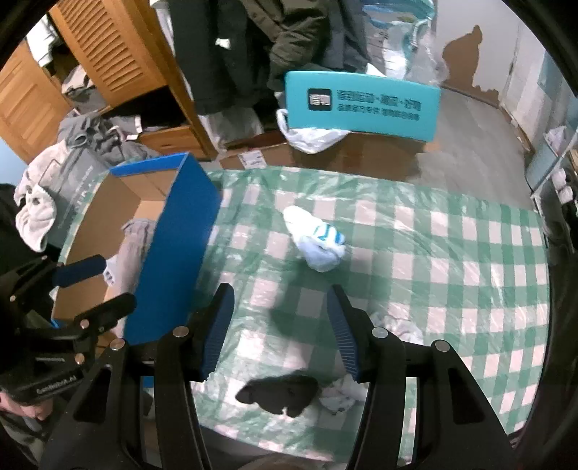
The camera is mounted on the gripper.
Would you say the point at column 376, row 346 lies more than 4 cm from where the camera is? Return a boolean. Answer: true
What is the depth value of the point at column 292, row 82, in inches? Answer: 15.4 in
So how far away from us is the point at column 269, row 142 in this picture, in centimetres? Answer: 73.6 cm
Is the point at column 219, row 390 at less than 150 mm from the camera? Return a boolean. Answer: false
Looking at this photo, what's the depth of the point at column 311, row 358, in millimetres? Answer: 240 mm
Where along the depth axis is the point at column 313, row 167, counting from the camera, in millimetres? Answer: 612 mm
